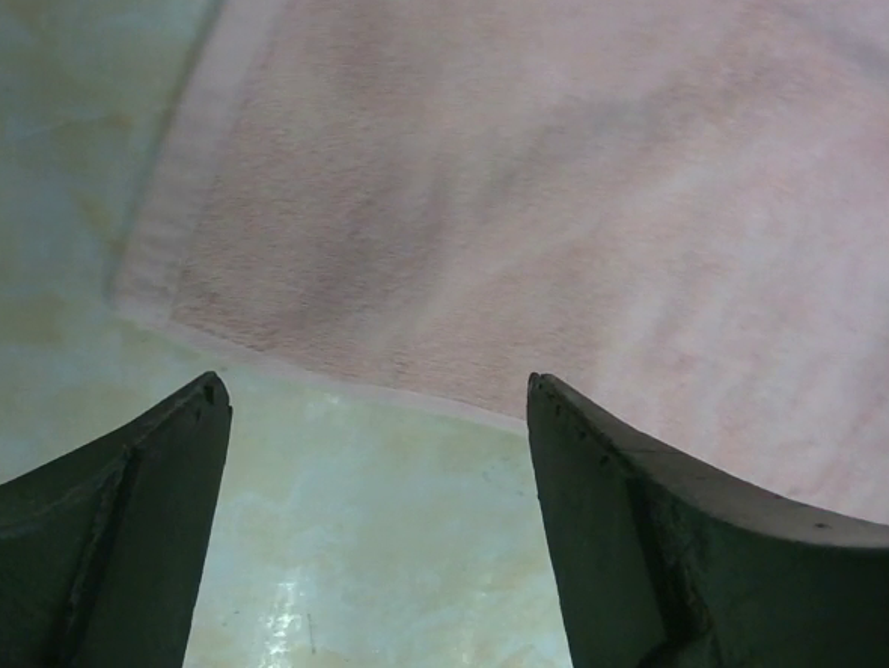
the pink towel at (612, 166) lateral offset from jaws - right 8.3 cm
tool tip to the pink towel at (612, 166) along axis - 10.5 cm
